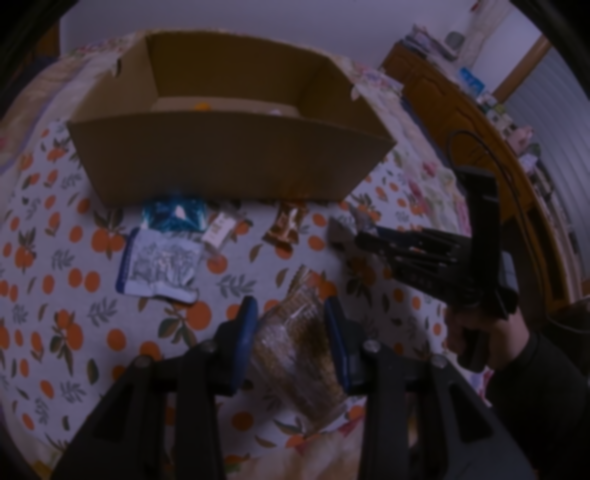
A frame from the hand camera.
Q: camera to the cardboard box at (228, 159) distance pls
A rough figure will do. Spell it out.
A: seven inches
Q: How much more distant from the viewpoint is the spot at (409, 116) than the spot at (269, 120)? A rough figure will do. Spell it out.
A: twenty-three inches
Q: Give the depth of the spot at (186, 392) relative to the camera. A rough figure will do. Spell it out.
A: two inches
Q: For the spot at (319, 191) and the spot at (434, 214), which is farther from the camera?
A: the spot at (434, 214)
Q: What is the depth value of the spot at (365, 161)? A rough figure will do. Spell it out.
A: nine inches
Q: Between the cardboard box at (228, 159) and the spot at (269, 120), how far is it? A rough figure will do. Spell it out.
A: two inches
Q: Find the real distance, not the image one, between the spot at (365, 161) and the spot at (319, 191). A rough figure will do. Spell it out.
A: three inches
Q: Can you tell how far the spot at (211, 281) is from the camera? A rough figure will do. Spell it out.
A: eight inches
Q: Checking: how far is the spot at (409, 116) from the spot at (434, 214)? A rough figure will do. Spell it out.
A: twenty-three inches
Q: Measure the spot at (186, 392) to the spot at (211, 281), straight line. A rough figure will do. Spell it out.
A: six inches
